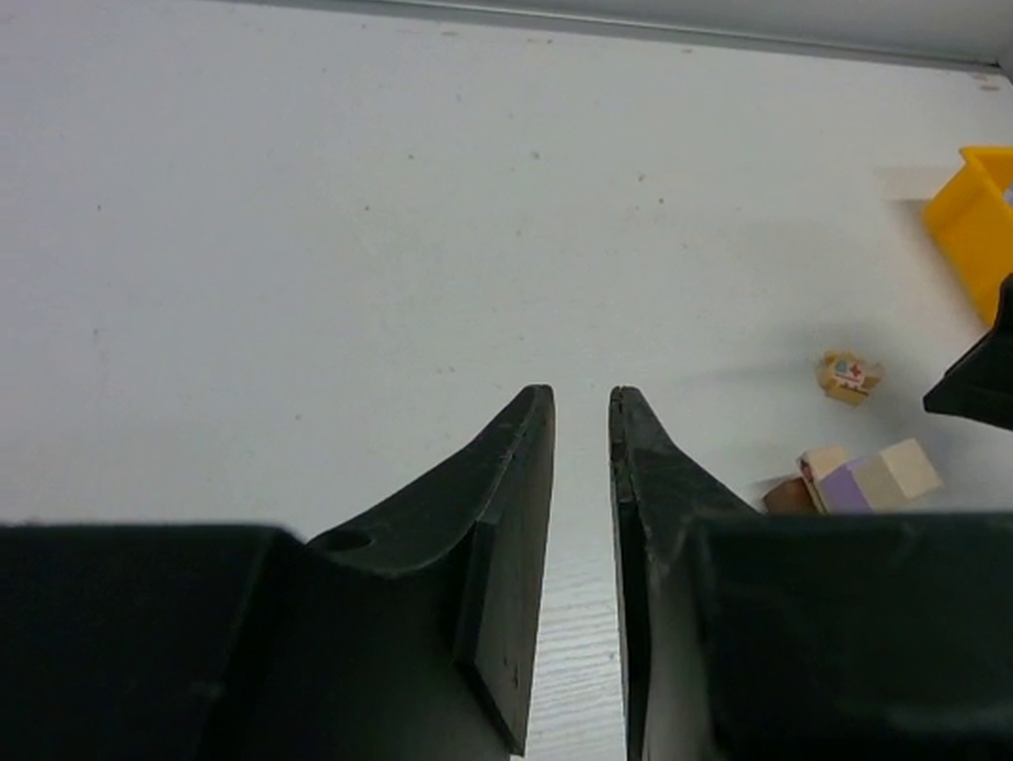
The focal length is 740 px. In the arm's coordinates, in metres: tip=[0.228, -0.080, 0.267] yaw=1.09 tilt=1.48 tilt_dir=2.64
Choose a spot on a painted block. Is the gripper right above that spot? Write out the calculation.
Painted block: pixel (848, 375)
Going straight down, the gripper lands at: (449, 644)
Gap right in the image ≈ 0.257 m
Gap up in the image ≈ 0.189 m
Image right, in the arm's axes = (cos(yaw), sin(yaw)) = (cos(1.09), sin(1.09)) = (0.462, 0.887)
Image up, in the arm's axes = (-sin(yaw), cos(yaw)) = (-0.887, 0.462)
Move = gap right · image right + gap up · image up = 0.257 · (0.462, 0.887) + 0.189 · (-0.887, 0.462) = (-0.049, 0.315) m
Target = tip + move = (0.228, -0.080) + (-0.049, 0.315) = (0.179, 0.235) m
Distance to move = √((-0.049)² + 0.315²) = 0.319 m
Lined up (within 0.02 m)? 0.319 ≥ 0.02, so no
